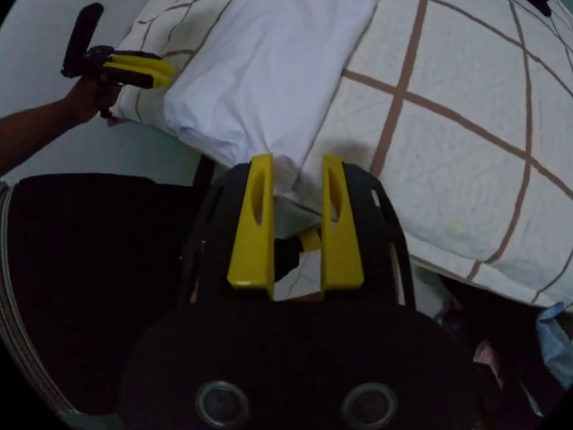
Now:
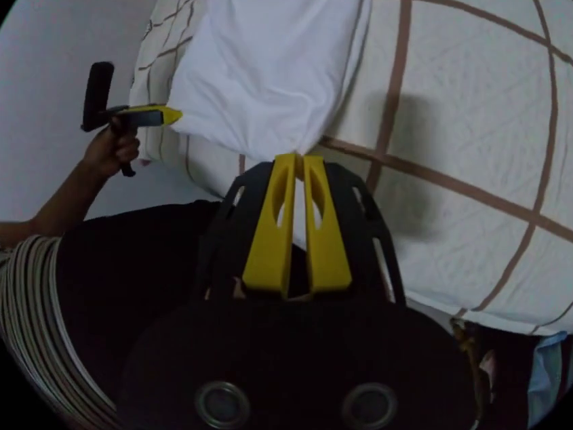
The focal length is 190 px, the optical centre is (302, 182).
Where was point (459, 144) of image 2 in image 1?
[461, 90]
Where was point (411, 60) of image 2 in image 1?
[422, 30]
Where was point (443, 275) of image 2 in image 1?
[460, 211]
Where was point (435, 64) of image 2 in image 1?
[439, 36]
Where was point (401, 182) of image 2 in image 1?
[415, 111]
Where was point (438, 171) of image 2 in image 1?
[446, 107]
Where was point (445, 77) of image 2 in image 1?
[447, 45]
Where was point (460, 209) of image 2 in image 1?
[468, 142]
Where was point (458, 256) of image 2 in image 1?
[472, 189]
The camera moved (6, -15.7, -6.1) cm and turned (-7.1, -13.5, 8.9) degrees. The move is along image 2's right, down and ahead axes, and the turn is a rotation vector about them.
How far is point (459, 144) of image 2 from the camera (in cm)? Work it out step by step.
Same point in image 1: (461, 90)
Lens distortion: too large to triangulate
Depth by eye ≈ 19.3 cm
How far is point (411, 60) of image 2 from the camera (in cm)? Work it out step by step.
Same point in image 1: (422, 30)
Lens distortion: too large to triangulate
Depth by eye ≈ 20.4 cm
